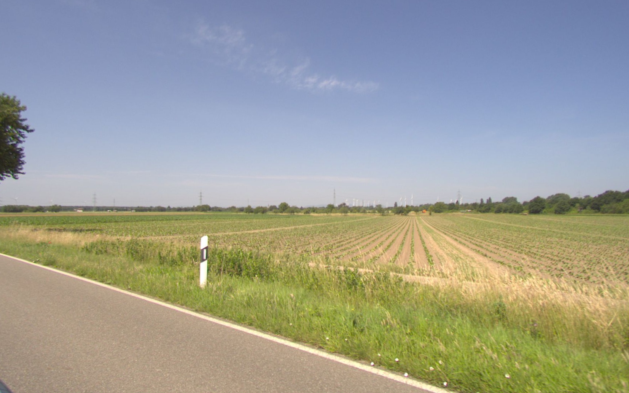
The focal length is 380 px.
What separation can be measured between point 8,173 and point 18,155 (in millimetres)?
1758

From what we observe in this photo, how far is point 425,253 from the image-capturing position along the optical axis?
23695mm

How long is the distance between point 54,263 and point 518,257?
21872 millimetres

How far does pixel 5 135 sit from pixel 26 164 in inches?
105

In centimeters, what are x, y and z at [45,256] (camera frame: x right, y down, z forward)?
(-774, 167, 1057)

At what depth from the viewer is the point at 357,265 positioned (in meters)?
13.9

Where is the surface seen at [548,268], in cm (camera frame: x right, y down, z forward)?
(981, 296, 1640)

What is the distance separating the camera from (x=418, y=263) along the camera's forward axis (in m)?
18.0

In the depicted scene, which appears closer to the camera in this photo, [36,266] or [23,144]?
[36,266]

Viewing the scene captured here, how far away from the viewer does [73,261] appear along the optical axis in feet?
31.7

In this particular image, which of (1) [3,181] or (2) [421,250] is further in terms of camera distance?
(1) [3,181]

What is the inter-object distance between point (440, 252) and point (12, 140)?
1462 inches

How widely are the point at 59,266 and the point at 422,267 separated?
1263 cm

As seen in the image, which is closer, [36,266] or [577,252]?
[36,266]

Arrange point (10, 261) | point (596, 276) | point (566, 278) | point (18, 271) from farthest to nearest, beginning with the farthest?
1. point (596, 276)
2. point (566, 278)
3. point (10, 261)
4. point (18, 271)

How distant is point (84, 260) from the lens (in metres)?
10.5

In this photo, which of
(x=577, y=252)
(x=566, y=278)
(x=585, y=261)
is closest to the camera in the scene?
(x=566, y=278)

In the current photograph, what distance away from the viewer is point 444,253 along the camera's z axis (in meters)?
23.5

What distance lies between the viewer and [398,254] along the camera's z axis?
21.8m

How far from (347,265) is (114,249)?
8.07 metres

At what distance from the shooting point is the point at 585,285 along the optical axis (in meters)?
11.6

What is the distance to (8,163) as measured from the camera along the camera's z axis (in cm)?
2980

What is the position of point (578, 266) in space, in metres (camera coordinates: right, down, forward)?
(11.63, 3.00, 17.25)
